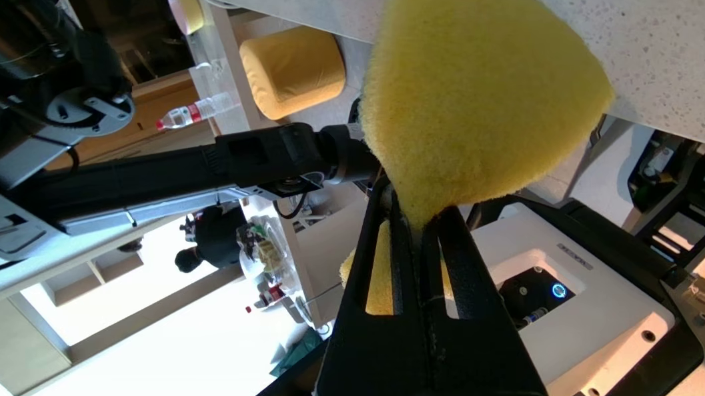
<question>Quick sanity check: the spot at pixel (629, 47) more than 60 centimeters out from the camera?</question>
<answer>no</answer>
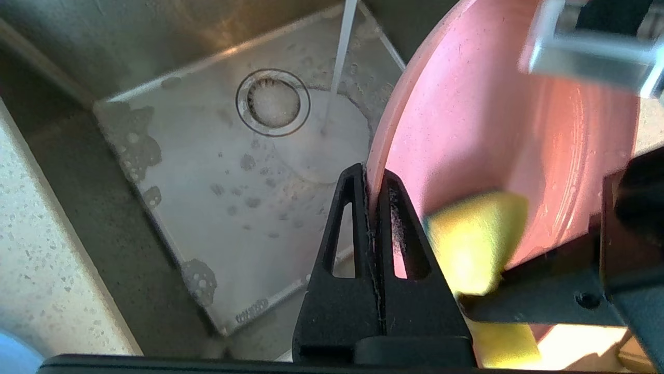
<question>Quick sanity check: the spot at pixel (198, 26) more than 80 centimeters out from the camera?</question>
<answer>no</answer>
